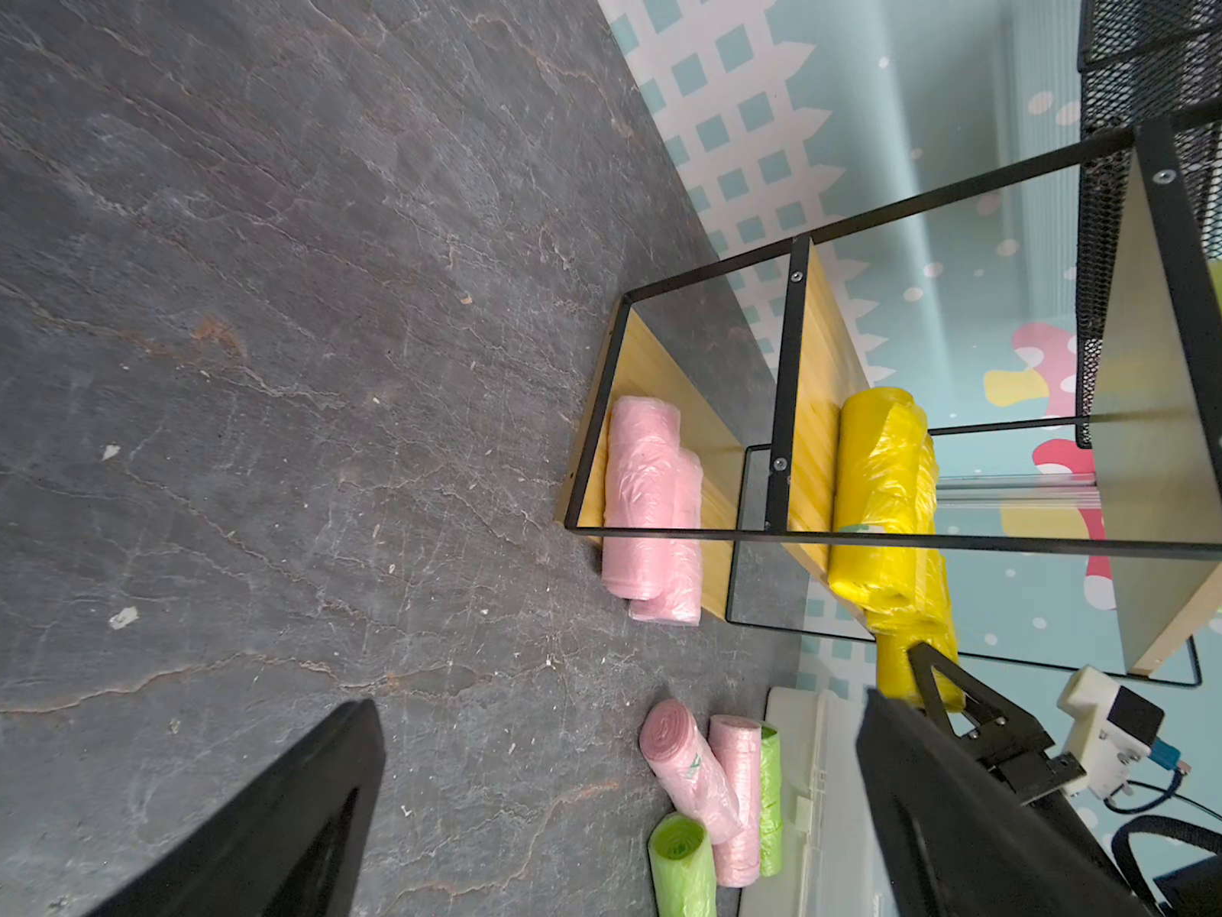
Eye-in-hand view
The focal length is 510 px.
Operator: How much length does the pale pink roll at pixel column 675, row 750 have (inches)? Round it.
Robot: 5
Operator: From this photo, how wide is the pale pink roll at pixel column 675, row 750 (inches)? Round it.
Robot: 2
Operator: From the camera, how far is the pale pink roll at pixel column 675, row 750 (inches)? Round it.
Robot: 17
